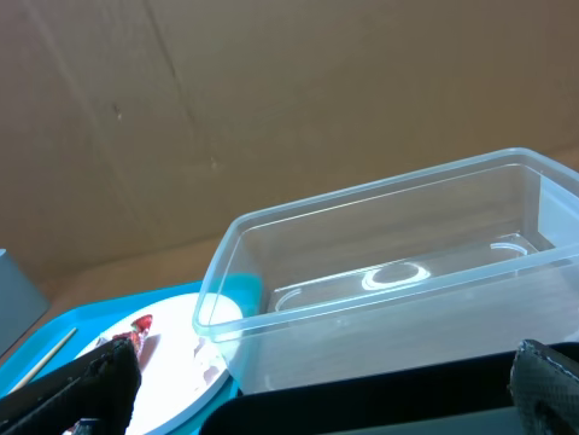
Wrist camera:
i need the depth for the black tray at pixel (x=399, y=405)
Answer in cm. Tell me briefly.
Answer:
The black tray at pixel (x=399, y=405) appears at a camera distance of 26 cm.
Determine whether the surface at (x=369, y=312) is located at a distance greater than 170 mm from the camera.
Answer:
Yes.
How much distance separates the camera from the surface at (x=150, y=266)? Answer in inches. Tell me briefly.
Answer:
Relative to the camera, the surface at (x=150, y=266) sits at a depth of 25 in.
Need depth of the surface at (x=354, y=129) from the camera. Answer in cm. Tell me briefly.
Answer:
The range from the camera to the surface at (x=354, y=129) is 58 cm.
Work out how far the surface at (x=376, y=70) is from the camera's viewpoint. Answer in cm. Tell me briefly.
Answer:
The surface at (x=376, y=70) lies at roughly 54 cm from the camera.
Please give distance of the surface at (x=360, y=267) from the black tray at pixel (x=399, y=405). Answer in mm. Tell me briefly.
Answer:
From the surface at (x=360, y=267) to the black tray at pixel (x=399, y=405) it is 199 mm.
